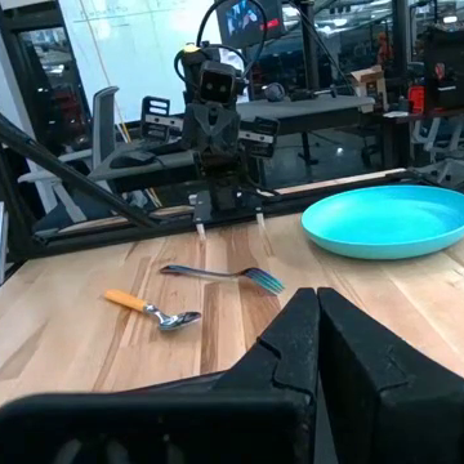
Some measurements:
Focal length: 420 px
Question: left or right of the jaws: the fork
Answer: left

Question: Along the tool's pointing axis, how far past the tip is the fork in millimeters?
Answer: Roughly 385 mm.

